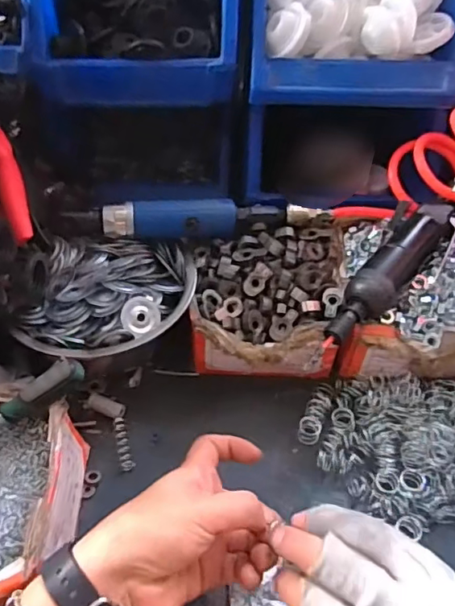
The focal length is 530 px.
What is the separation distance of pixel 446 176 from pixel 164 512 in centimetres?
44.2

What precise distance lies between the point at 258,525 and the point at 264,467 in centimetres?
12.9

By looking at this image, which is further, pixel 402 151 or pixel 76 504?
pixel 402 151

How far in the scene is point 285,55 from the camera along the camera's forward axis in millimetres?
516

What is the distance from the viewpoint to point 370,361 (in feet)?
1.630

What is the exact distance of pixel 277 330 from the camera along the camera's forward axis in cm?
47.8

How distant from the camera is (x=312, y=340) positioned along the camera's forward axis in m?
0.464

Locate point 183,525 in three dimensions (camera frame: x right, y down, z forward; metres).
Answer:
(-0.025, 0.126, 0.296)

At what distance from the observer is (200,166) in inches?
26.77

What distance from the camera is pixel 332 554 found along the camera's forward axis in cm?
28.0

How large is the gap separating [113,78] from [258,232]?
0.213 m

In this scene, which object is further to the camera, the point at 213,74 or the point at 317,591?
the point at 213,74

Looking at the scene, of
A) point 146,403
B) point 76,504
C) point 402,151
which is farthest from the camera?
point 402,151

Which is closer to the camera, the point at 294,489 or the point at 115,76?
the point at 294,489

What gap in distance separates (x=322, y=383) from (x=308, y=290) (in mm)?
88

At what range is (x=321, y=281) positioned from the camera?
1.617ft

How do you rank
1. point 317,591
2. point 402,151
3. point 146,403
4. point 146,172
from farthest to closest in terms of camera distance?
point 146,172, point 402,151, point 146,403, point 317,591

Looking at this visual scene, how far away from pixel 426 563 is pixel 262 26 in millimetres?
463

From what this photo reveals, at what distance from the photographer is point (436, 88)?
0.513 metres

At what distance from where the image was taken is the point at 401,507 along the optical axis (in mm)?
427

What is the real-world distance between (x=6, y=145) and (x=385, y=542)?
468 mm

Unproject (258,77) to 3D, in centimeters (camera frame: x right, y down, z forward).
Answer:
(2.8, -21.2, 51.6)

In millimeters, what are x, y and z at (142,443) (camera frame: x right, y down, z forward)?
(-76, 126, 469)
